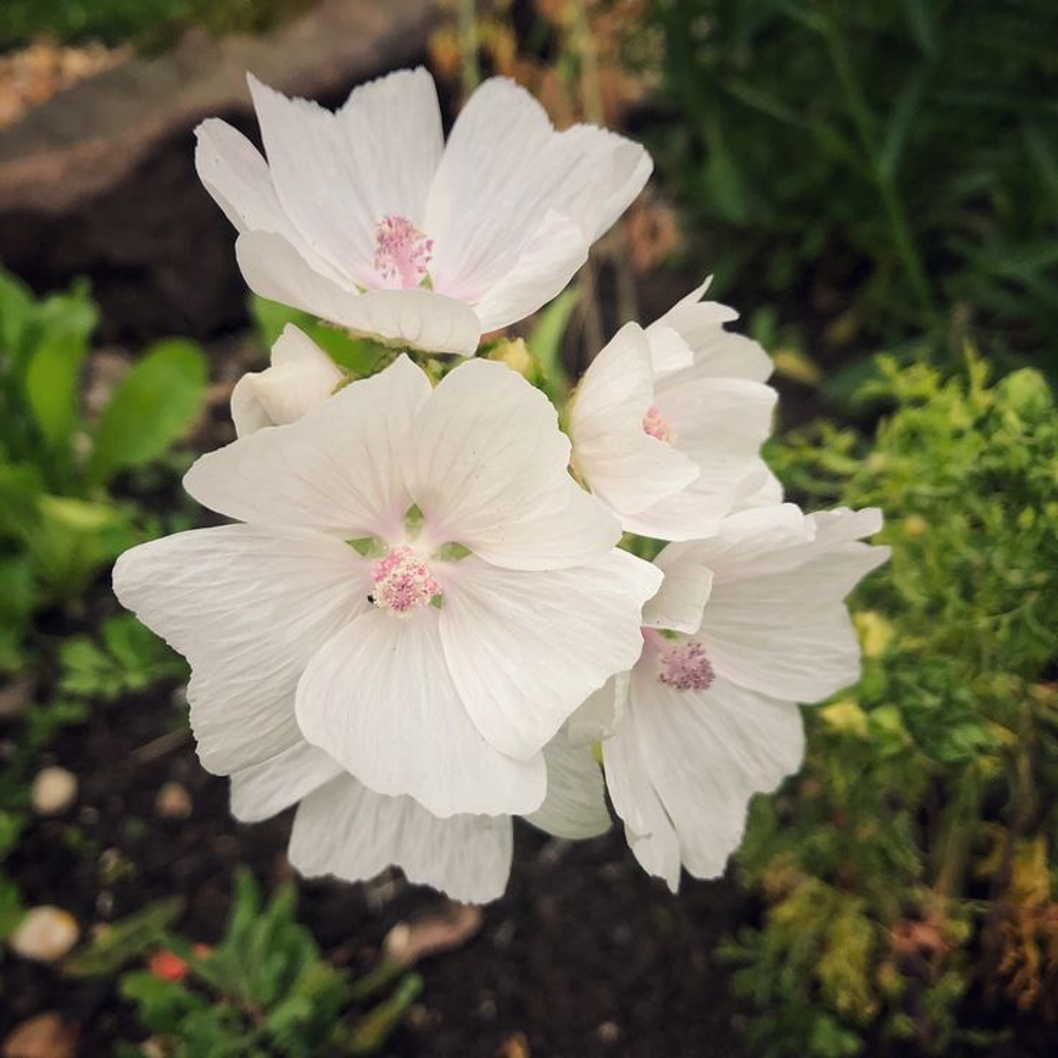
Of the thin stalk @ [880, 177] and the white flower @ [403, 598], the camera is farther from the thin stalk.
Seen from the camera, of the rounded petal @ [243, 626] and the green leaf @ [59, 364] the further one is the green leaf.
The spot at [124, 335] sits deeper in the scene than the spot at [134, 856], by 94 mm.
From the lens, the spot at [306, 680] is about 160 mm away.
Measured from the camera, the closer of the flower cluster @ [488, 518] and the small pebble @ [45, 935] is the flower cluster.
